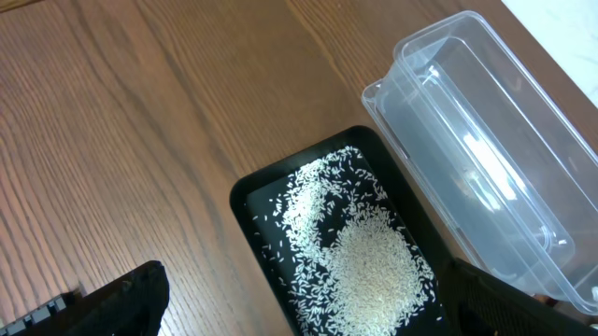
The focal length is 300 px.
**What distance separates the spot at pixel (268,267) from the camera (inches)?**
~13.1 inches.

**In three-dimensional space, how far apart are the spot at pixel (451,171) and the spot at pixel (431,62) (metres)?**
~0.171 metres.

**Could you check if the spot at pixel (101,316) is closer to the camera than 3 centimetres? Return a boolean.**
False

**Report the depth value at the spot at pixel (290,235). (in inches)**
~13.6 inches.

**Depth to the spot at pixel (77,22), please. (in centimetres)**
~38.8 centimetres.

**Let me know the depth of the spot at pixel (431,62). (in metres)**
~0.421 metres.

